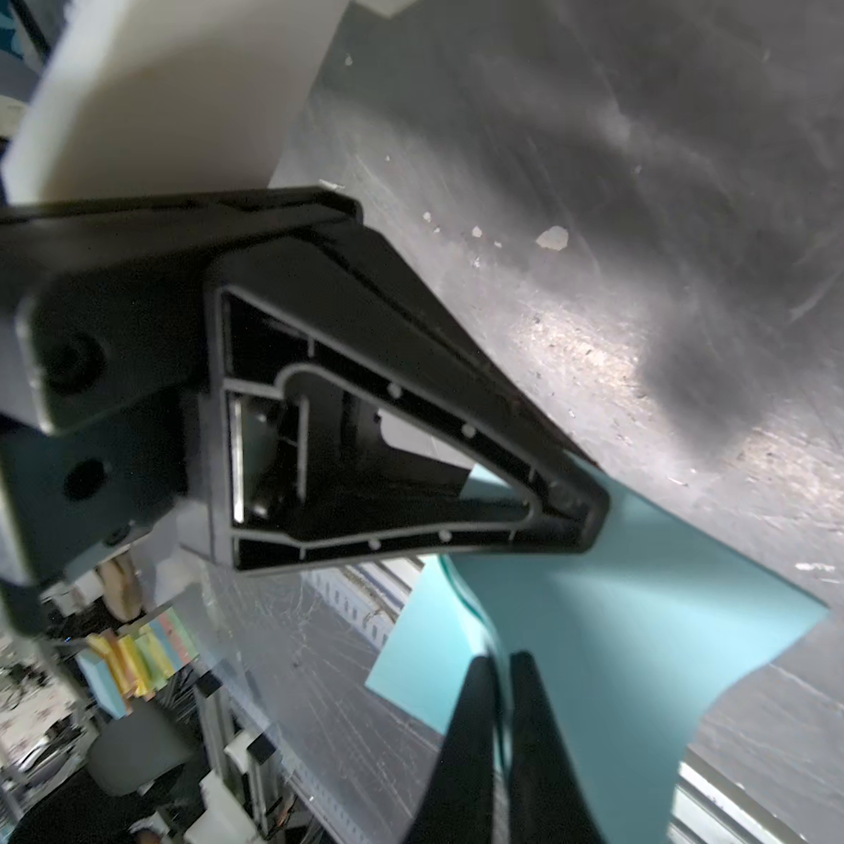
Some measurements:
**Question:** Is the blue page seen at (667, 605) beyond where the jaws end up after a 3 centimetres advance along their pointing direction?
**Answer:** Nope.

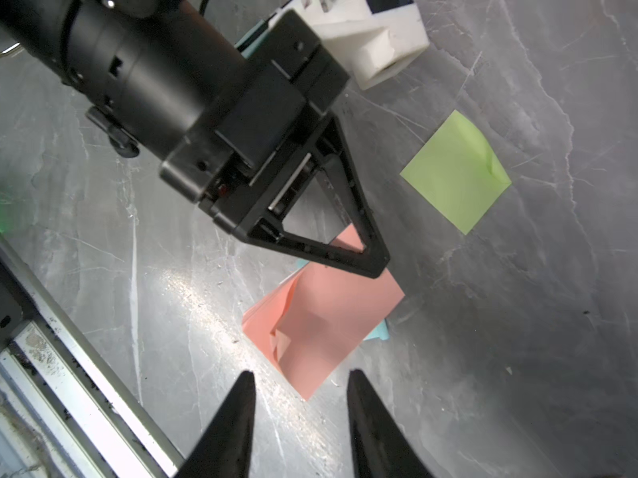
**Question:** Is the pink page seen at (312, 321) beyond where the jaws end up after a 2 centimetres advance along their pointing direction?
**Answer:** Yep.

